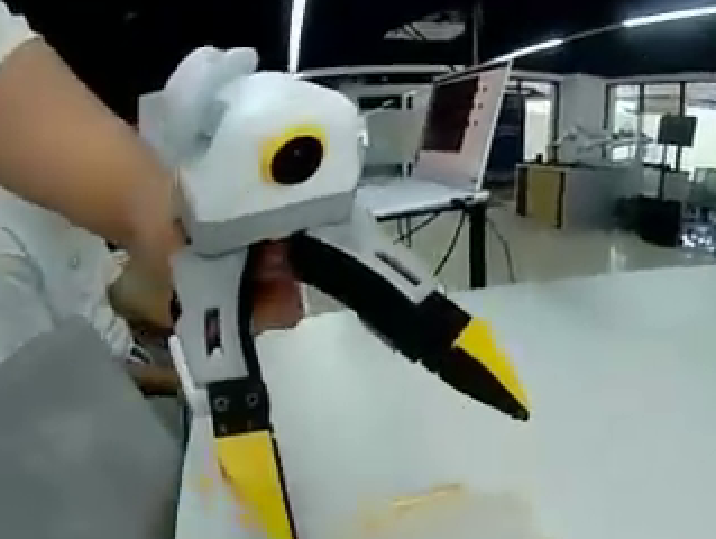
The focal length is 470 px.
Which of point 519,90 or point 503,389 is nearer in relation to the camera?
point 503,389

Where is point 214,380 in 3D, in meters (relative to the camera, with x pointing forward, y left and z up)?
(0.169, 0.055, -0.038)

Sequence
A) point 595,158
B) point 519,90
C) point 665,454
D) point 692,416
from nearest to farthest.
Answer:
1. point 665,454
2. point 692,416
3. point 595,158
4. point 519,90

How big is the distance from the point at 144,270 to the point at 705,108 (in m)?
6.683

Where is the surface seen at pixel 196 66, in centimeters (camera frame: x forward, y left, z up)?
(18.0, 7.3, 8.6)

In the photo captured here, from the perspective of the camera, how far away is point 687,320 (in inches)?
21.98

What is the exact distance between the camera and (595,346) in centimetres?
50.7

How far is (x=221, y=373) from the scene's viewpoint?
0.171 metres

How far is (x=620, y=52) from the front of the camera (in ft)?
17.676

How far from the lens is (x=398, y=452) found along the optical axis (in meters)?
0.370

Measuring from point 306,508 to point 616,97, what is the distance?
23.033 feet

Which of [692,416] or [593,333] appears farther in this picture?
[593,333]

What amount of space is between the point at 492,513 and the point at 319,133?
263 millimetres

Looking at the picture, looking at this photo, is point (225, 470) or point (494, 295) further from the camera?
point (494, 295)

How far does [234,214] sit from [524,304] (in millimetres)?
567

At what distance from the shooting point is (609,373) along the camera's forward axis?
1.457 feet

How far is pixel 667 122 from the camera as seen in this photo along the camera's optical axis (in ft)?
13.413

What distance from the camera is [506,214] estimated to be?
5632 millimetres

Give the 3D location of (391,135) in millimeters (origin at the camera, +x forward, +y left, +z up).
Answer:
(6048, -354, 1749)

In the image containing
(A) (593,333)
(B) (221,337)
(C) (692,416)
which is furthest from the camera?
(A) (593,333)

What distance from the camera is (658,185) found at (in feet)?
15.160

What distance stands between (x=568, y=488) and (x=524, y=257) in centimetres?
394.1

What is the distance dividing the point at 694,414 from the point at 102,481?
0.520 m
